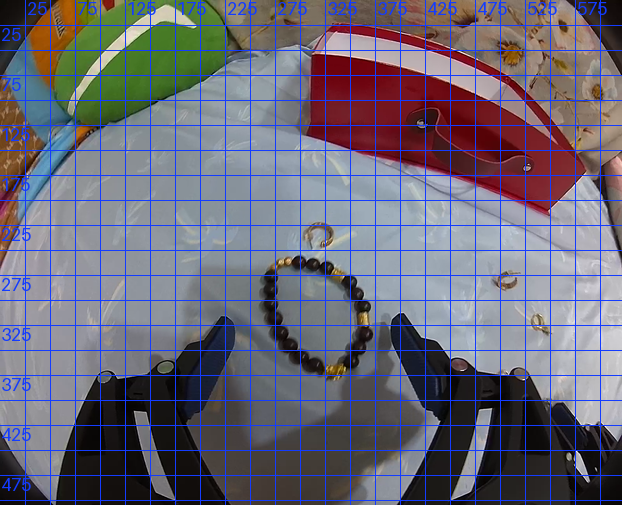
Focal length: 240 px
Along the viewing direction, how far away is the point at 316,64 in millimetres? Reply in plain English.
137 mm, roughly.
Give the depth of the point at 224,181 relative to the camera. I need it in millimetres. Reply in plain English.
Depth: 176 mm.
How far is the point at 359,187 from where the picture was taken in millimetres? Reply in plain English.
Depth: 170 mm.
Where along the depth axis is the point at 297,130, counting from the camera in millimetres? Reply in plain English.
That's 218 mm.
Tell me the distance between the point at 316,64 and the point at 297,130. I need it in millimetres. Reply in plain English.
It's about 85 mm.
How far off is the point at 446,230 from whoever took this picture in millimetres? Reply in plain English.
I'd say 156 mm.
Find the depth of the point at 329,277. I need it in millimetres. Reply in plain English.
Its depth is about 138 mm.
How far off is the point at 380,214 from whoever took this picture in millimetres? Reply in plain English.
About 162 mm from the camera.
